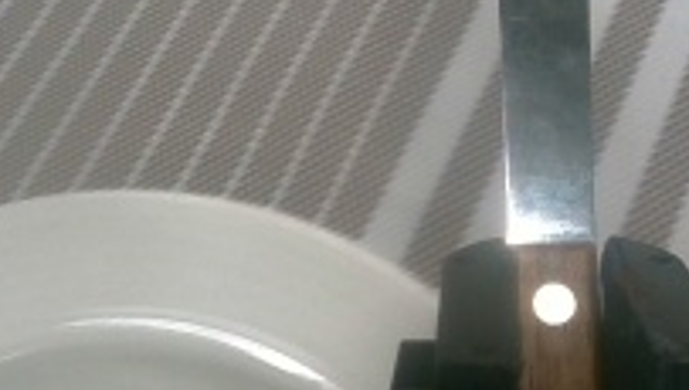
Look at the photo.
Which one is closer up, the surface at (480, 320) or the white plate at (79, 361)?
Of the surface at (480, 320) and the white plate at (79, 361), the one in front from the camera's view is the surface at (480, 320).
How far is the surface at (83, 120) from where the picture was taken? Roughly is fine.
The surface at (83, 120) has a depth from the camera of 21 centimeters.
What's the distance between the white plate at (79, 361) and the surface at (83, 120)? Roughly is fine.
The 3D distance between the white plate at (79, 361) and the surface at (83, 120) comes to 8 centimeters.
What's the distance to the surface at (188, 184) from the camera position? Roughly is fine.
Relative to the camera, the surface at (188, 184) sits at a depth of 20 centimeters.
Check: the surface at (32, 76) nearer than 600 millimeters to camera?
Yes.
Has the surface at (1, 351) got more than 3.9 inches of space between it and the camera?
Yes.
